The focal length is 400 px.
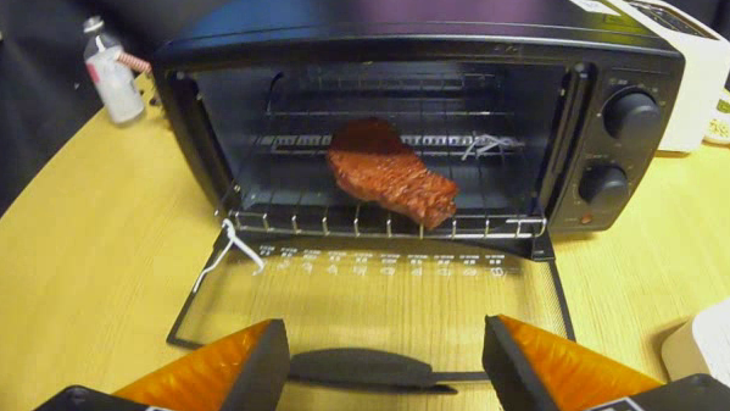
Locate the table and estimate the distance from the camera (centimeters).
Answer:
(76,283), 31.2 centimeters

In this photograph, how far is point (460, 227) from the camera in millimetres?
262

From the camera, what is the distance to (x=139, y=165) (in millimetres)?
429

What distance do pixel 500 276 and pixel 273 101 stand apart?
0.268 m

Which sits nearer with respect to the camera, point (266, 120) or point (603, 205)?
point (603, 205)

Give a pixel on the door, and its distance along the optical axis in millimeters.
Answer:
[368,307], 278 millimeters

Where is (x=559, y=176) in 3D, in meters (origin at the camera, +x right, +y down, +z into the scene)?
(0.132, -0.020, 0.247)

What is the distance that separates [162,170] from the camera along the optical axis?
41.7 centimetres

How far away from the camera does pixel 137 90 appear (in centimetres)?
48.7

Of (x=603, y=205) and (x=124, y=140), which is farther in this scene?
(x=124, y=140)

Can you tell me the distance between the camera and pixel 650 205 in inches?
12.45

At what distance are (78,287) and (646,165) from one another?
0.496 meters

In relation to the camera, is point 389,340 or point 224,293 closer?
point 389,340

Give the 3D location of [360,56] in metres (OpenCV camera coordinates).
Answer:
(-0.003, -0.085, 0.187)

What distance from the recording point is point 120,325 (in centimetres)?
27.6

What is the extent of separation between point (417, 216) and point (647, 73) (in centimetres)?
17.0

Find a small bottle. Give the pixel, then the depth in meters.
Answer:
[112, 76], 0.437 meters

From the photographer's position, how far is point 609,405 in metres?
0.070

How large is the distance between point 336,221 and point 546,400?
20.5 cm

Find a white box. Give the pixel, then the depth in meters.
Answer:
[697,64], 0.269 meters

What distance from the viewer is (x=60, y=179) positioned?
0.441 m

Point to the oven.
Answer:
(416, 114)

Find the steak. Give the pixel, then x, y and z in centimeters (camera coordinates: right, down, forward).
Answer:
(389, 183), at (1.5, -1.5, 24.5)
